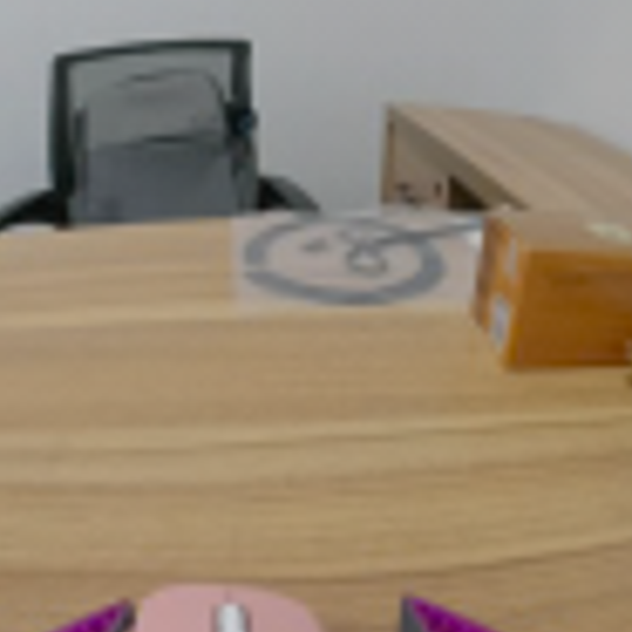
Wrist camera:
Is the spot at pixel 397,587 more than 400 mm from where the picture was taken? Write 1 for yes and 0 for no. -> 0
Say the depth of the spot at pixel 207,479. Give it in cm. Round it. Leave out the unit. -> 25
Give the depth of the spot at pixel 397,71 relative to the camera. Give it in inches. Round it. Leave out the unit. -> 61
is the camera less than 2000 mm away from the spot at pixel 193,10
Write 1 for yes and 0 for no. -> 1
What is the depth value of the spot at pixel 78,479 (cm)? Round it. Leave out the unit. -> 25
